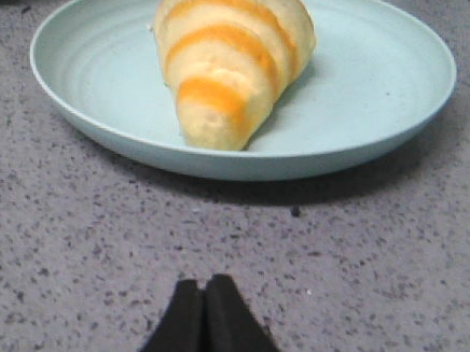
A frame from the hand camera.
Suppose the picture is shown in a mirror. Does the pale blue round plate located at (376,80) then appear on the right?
No
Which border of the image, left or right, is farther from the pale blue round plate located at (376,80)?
Left
